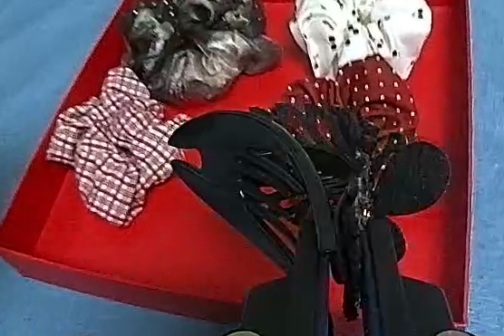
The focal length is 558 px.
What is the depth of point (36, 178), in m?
0.279
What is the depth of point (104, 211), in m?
0.267
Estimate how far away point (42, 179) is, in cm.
28.5
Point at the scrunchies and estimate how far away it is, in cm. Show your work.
Location: (199, 36)
Edge pixels: (128, 65), (263, 17)
Span in the image = sqrt((263 - 128)**2 + (65 - 17)**2) = 143 px
True span ~ 9.0 cm
Depth = focal length * true span / span in the image = 558 * 9.0 / 143 = 35.1 cm
